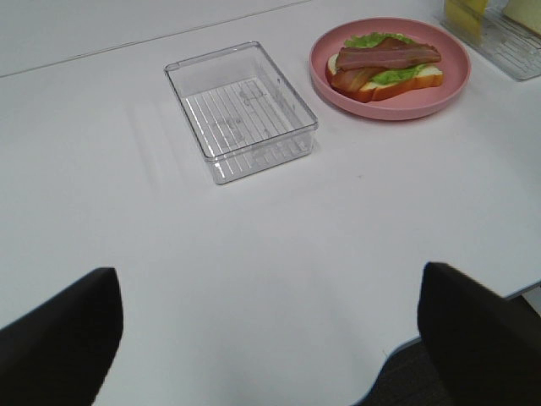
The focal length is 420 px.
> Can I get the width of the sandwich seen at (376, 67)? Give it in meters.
Probably around 0.153 m.
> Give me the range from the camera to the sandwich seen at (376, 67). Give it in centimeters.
54.6 cm or so.
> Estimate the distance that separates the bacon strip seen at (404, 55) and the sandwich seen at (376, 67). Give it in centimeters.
It's about 4.2 cm.
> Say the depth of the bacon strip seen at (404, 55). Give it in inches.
The depth is 21.7 in.
